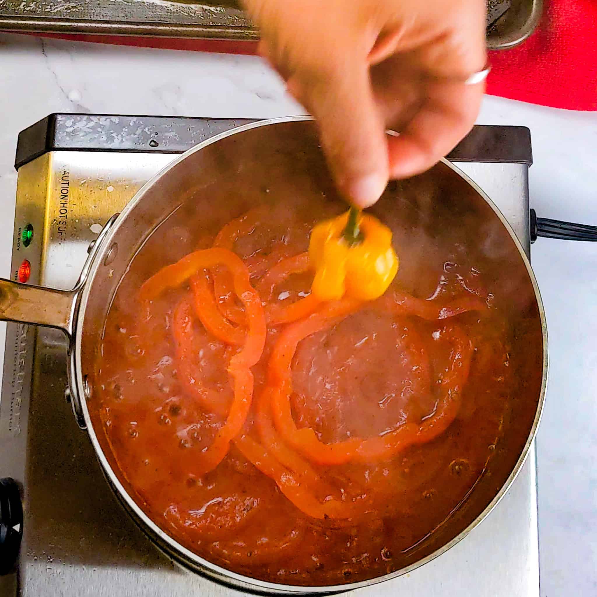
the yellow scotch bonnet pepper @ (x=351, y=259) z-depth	0.432 m.
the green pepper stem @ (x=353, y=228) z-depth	0.425 m.
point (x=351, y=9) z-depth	0.348 m.
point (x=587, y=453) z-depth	0.579 m.
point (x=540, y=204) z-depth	0.617 m.
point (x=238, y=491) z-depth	0.471 m.
